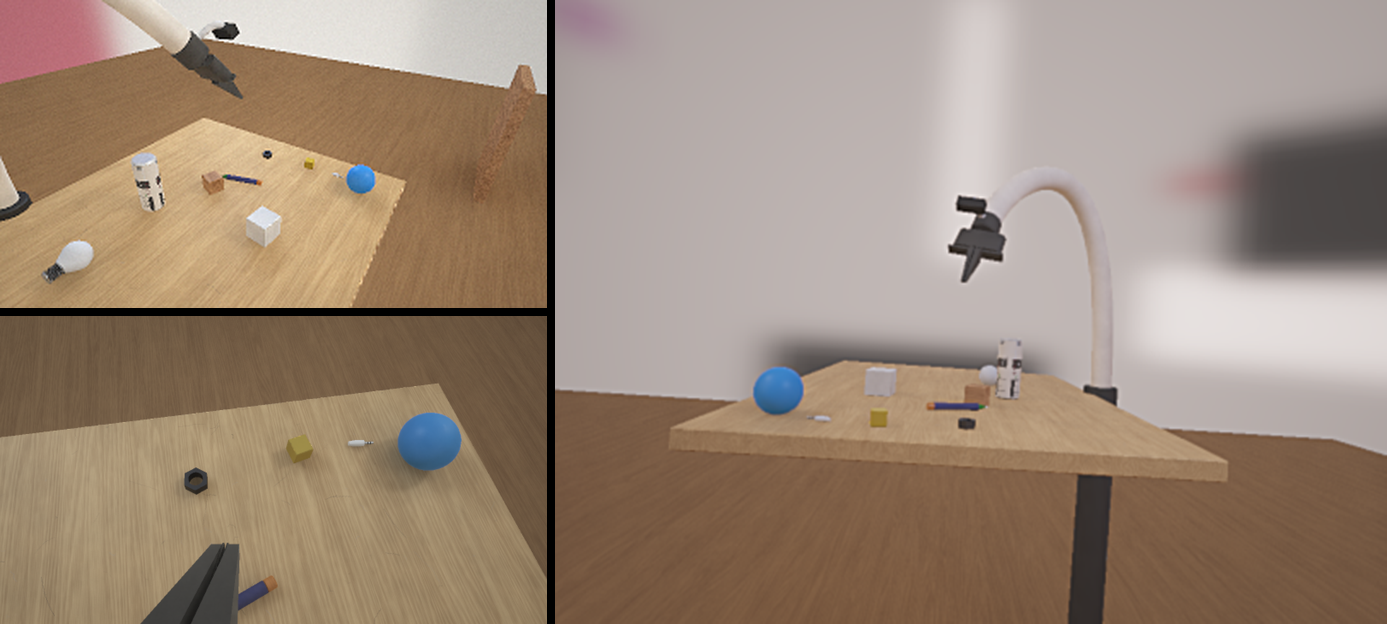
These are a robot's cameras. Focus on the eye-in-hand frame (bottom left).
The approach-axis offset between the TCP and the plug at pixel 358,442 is 31.4 cm.
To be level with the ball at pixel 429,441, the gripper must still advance 26.1 cm.
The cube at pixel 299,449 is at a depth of 41.0 cm.
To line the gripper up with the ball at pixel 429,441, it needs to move 19.7 cm right.
